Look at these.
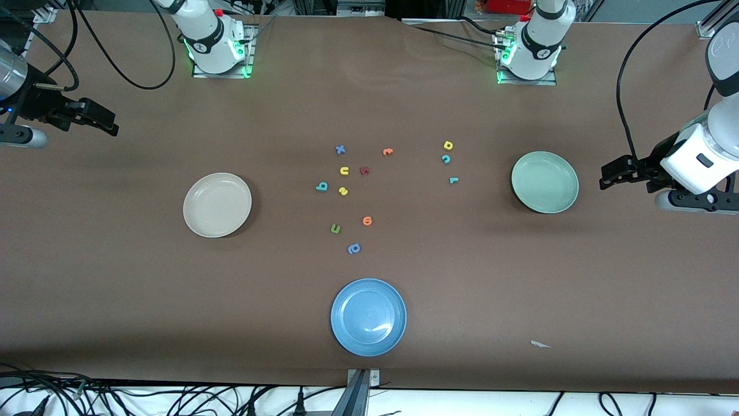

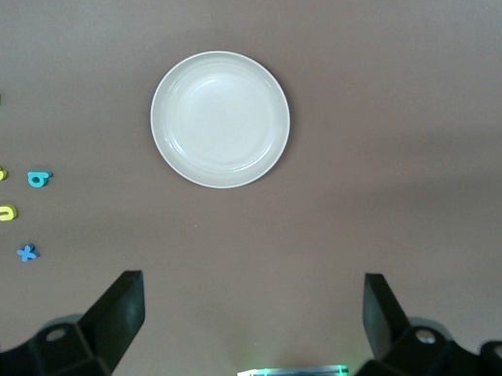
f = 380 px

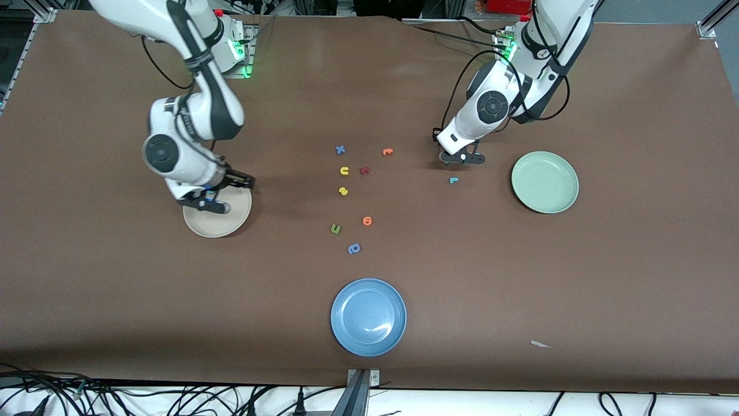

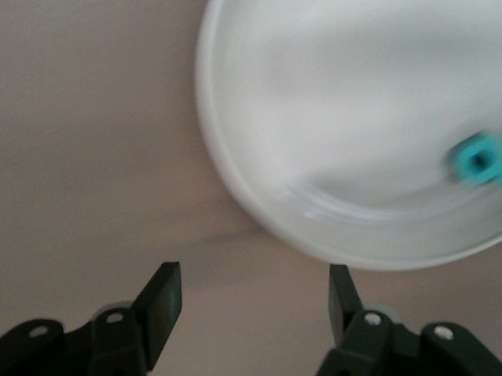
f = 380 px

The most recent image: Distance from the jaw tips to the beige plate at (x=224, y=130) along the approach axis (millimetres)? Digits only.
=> 27
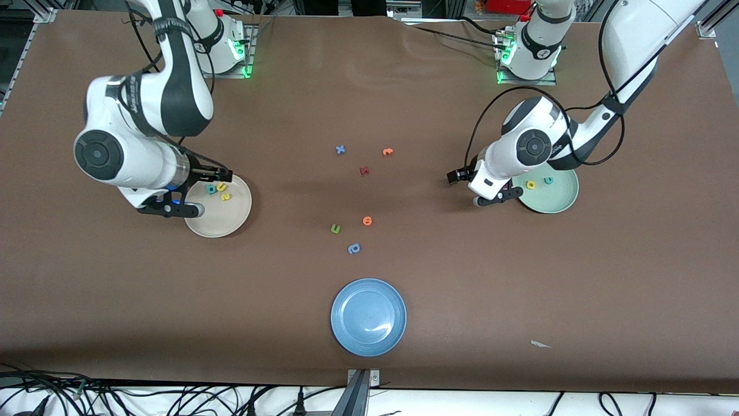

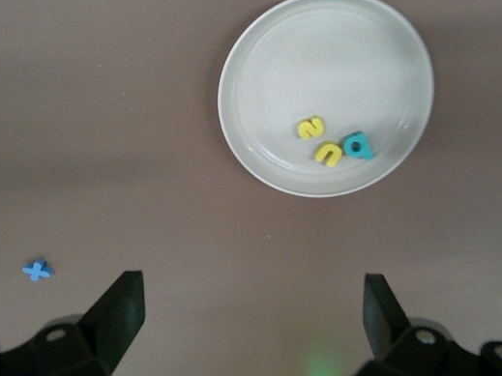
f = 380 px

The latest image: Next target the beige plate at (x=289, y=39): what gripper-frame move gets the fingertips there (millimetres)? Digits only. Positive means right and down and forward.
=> 19, -134, 188
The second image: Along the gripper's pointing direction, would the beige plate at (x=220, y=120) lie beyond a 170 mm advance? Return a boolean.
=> true
